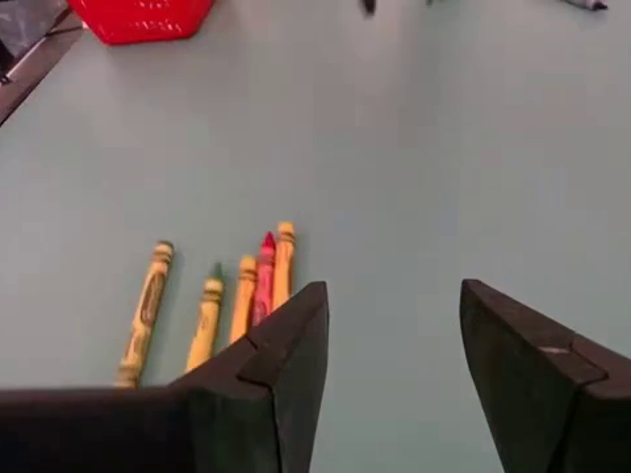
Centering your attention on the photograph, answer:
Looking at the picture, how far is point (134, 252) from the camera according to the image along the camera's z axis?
236mm

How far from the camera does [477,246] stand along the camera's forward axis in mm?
201

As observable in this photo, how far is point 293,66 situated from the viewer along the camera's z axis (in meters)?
0.340

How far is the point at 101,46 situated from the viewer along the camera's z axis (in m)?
0.418

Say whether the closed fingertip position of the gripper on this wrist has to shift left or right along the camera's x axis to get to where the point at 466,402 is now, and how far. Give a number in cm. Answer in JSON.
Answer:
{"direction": "right", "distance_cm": 3.7}

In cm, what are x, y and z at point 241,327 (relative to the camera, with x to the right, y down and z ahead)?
(-3.2, 4.0, 18.9)

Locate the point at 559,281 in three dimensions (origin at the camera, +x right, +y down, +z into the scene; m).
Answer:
(0.109, 0.020, 0.181)

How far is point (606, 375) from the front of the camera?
0.188 ft

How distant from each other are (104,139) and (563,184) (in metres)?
0.299

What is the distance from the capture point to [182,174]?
274 mm

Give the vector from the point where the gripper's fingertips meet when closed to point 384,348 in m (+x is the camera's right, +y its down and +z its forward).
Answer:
(0.009, 0.029, 0.068)

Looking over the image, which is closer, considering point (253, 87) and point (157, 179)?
point (157, 179)

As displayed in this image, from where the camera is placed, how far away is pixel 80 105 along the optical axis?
0.349 metres

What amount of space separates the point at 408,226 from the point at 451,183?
39 mm

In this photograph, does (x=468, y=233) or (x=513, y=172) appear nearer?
(x=468, y=233)

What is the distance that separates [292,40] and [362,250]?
243 mm

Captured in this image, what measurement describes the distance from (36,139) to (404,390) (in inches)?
12.46

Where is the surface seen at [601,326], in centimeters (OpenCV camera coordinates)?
(11.8, 3.7, 16.4)

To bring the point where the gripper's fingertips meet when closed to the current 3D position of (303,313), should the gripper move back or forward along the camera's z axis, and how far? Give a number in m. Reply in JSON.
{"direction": "back", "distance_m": 0.022}

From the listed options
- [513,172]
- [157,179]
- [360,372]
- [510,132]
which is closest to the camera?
[360,372]

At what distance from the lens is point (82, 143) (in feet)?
1.030

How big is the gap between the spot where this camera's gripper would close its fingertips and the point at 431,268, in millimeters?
96

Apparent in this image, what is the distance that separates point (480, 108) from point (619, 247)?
0.414ft

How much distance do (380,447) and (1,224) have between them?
0.838 feet

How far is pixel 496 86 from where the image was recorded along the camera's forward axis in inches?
11.08

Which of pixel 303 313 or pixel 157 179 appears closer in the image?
pixel 303 313

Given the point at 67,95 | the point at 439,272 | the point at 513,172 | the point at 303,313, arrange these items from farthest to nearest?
the point at 67,95 → the point at 513,172 → the point at 439,272 → the point at 303,313
